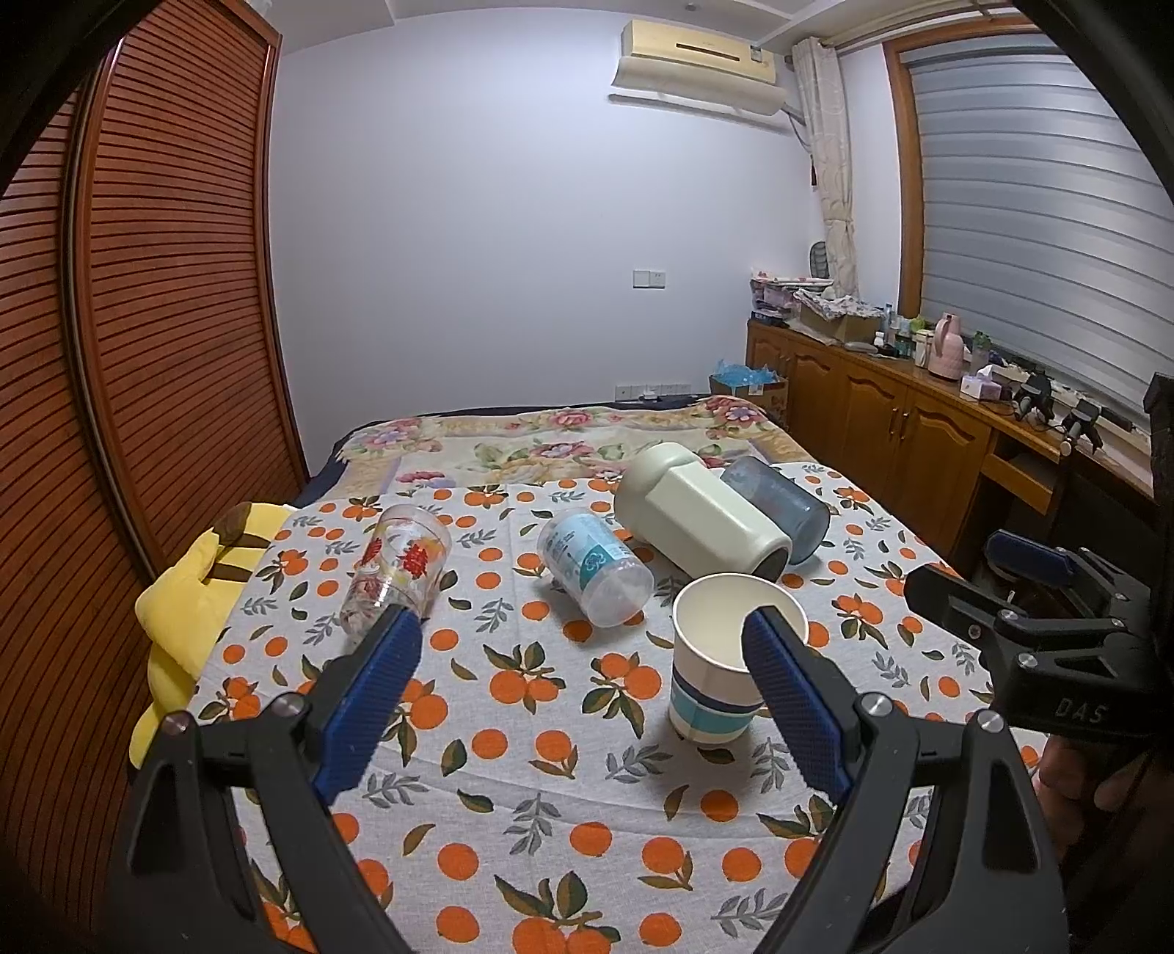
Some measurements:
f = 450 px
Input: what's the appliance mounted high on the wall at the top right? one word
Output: Airconditioner
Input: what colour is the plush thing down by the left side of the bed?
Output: It's yellow with some brown.
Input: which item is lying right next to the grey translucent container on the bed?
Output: the big cream bottle
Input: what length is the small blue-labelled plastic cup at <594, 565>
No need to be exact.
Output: 9 cm.
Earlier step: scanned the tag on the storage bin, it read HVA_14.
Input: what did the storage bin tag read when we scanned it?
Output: HVA_14
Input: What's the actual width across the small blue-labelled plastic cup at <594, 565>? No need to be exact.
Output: 5 cm.
